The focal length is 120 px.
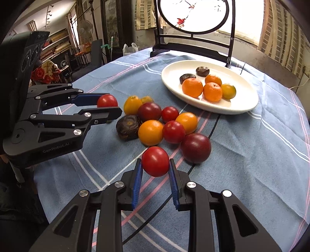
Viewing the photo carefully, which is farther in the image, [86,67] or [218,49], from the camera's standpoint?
[86,67]

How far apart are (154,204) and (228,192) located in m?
0.09

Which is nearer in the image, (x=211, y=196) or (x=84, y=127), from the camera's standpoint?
(x=211, y=196)

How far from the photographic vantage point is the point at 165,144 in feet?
0.60

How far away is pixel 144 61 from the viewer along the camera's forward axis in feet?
1.42

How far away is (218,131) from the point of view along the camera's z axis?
18.5 cm

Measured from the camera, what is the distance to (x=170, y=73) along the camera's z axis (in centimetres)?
29.3

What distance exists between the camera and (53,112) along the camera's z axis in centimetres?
27.5

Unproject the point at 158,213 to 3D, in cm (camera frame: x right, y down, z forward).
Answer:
(0.3, 9.7, 11.8)

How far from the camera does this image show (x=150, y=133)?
165 mm

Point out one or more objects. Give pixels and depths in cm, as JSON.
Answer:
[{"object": "dark wrinkled fruit", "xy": [128, 127], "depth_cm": 18.2}]

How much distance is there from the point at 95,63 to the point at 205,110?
2.13 m

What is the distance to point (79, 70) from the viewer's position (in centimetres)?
160.5

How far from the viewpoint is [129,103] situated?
203 millimetres

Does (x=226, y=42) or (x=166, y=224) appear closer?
(x=166, y=224)

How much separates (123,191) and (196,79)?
0.23 metres

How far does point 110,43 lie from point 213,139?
1.91 metres

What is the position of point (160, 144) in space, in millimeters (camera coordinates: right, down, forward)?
(7, 19, 184)
